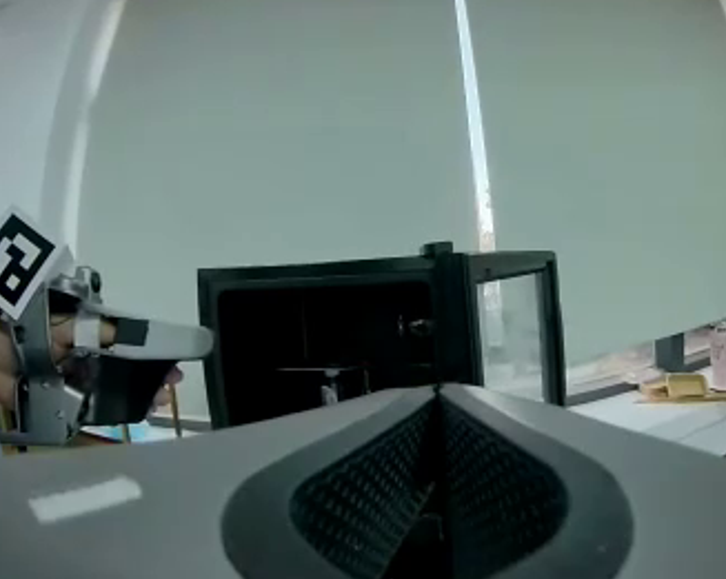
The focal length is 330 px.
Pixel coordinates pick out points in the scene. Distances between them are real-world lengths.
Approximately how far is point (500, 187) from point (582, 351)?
2.347 feet

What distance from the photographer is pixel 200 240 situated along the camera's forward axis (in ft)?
4.185

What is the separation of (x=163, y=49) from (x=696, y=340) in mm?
2835

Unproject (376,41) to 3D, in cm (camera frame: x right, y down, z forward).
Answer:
(1.2, -98.6, 111.8)

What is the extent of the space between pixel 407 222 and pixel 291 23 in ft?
3.289

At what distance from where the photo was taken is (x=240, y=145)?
1225mm

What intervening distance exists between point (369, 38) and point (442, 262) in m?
1.209

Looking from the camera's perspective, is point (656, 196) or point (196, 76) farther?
point (196, 76)

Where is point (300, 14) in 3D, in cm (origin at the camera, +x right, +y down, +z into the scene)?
(-32.6, -114.3, 115.2)

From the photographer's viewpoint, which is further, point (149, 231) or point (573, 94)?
point (149, 231)

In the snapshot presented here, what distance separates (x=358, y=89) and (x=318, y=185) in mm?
405

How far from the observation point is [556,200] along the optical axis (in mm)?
1072

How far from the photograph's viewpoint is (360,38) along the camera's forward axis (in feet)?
3.695

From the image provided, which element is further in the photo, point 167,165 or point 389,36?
point 167,165

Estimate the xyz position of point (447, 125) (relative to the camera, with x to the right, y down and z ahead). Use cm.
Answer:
(29.9, -60.8, 111.1)

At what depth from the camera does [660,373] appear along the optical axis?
1113 mm

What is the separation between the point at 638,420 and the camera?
0.960 meters

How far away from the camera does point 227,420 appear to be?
51.8cm

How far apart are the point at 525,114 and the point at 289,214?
0.980 meters

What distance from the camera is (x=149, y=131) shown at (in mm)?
1281

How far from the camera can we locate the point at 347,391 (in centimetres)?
75.0
